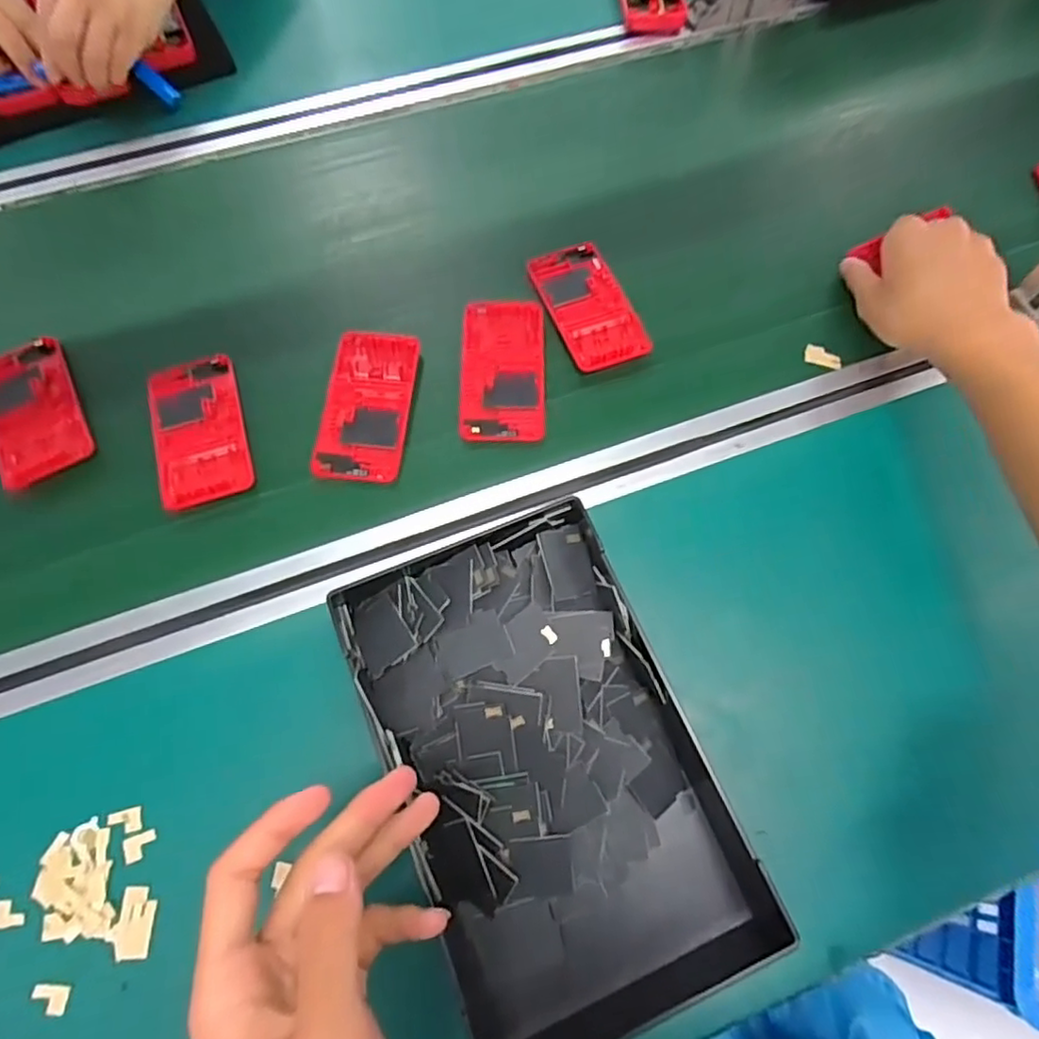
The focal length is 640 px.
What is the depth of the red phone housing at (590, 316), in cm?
50.9
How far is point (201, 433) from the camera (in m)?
0.458
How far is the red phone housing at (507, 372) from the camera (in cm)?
48.3
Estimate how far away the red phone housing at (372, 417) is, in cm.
47.2
